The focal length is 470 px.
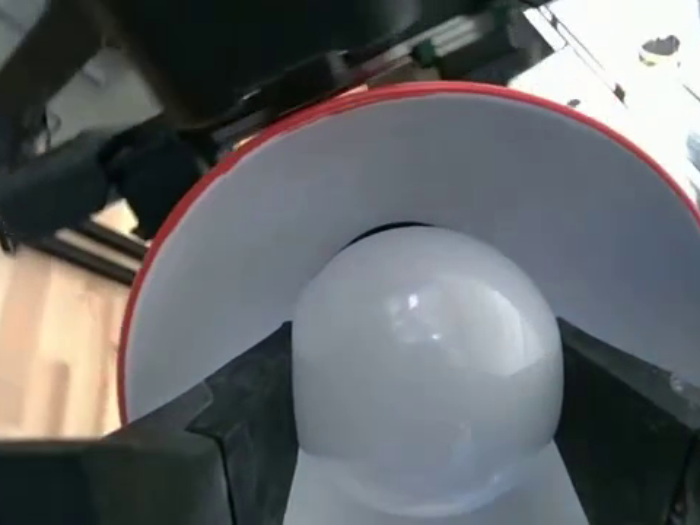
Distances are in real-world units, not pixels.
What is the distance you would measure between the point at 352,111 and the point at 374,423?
0.06 m

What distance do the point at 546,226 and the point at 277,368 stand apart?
6.2 centimetres

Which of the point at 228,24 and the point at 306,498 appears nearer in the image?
the point at 228,24

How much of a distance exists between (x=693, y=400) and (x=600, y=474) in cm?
2.1

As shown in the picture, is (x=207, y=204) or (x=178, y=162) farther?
(x=178, y=162)

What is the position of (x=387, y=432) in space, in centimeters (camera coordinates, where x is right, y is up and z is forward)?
(0.6, -2.8, 7.7)

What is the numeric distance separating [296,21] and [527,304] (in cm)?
6.0

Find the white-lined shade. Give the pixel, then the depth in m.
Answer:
(420, 190), 0.097 m

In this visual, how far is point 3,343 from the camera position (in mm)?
526

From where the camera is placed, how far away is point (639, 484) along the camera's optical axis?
0.215ft

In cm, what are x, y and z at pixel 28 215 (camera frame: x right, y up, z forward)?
(-7.9, 1.2, 12.0)

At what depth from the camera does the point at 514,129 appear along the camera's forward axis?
0.295 feet

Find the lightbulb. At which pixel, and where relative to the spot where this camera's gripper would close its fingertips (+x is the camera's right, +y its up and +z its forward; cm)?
(425, 362), offset (-0.5, 0.2, -3.3)

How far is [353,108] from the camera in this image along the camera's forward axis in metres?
0.09

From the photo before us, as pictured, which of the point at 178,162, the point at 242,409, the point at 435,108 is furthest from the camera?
the point at 178,162

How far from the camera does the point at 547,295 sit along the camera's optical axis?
10.4 centimetres

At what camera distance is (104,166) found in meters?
0.12

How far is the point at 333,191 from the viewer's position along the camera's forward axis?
0.320ft

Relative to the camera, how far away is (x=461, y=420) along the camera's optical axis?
0.247ft
